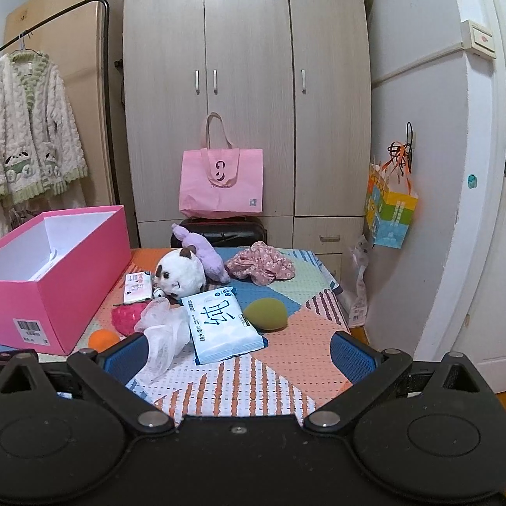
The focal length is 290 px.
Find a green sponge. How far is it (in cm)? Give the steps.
Position in the image: (266, 313)
Edges: (243, 314), (287, 314)
Size in pixels = 287 - 243 = 44 px
Actual size: about 5.4 cm
Distance from the camera = focal length * actual size / size in pixels = 290 * 5.4 / 44 = 35.6 cm
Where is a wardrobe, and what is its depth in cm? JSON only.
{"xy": [283, 69], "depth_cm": 96.0}
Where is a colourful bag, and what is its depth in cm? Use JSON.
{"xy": [391, 194], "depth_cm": 77.2}
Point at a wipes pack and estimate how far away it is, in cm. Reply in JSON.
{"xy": [222, 334], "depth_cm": 33.3}
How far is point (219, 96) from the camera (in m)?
1.01
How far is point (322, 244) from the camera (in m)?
1.32
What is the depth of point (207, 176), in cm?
106.9
